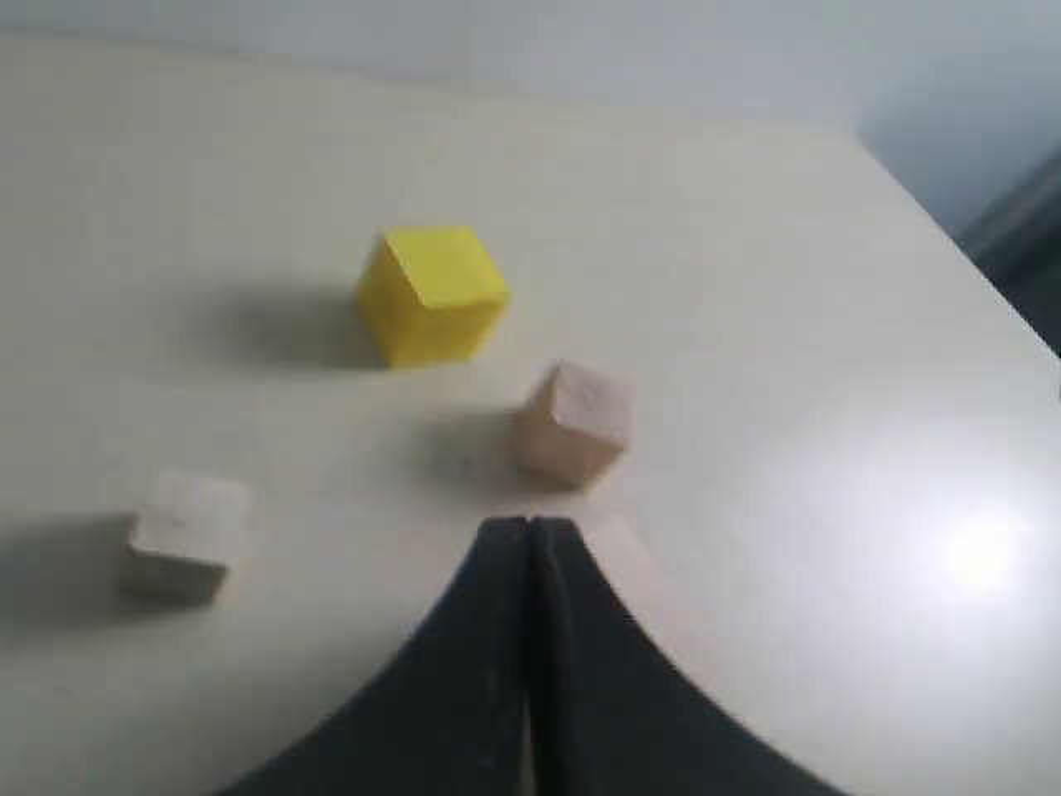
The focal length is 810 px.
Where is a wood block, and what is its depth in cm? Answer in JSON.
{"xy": [183, 539], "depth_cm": 32.0}
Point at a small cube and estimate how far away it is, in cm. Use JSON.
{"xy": [433, 294], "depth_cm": 43.2}
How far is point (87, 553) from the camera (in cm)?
34.1
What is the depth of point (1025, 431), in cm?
70.5
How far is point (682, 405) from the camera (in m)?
0.55
